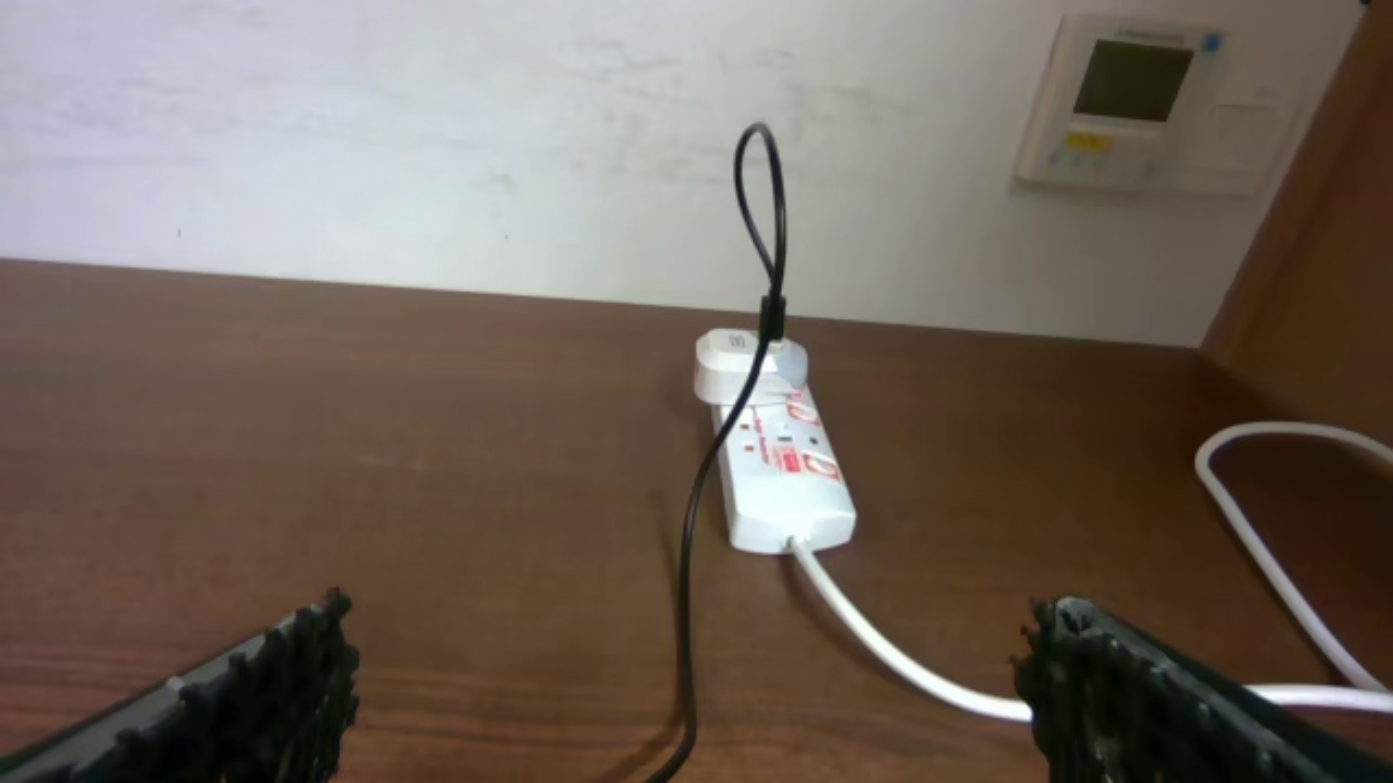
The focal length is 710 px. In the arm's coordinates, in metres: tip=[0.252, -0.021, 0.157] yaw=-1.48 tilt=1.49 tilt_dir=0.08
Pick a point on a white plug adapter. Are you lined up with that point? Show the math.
White plug adapter: at (728, 346)
Where the gripper would land if it went straight down: below the picture
Offset right in the picture ≈ 0.032 m
Offset up in the picture ≈ 0.326 m
Picture right, in the arm's axes = (cos(yaw), sin(yaw)) = (cos(-1.48), sin(-1.48)) = (0.091, -0.996)
Picture up, in the arm's axes = (-sin(yaw), cos(yaw)) = (0.996, 0.091)
Move = offset right × picture right + offset up × picture up = 0.032 × (0.091, -0.996) + 0.326 × (0.996, 0.091) = (0.328, -0.002) m
New position = tip + move = (0.252, -0.021) + (0.328, -0.002) = (0.580, -0.023) m
Distance to move = √(0.328² + (-0.002)²) = 0.328 m
Lined up (within 0.02 m)? 0.328 ≥ 0.02, so no
